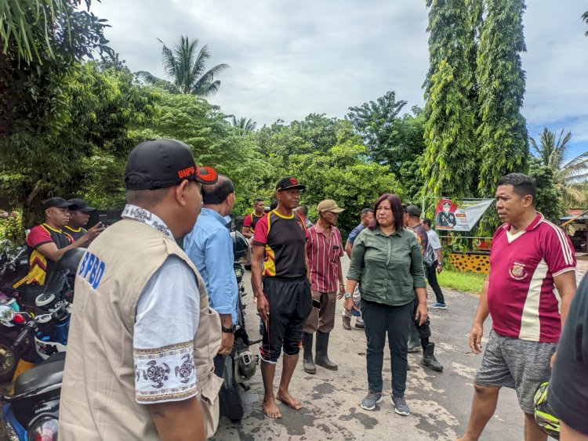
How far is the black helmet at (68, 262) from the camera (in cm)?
341.7
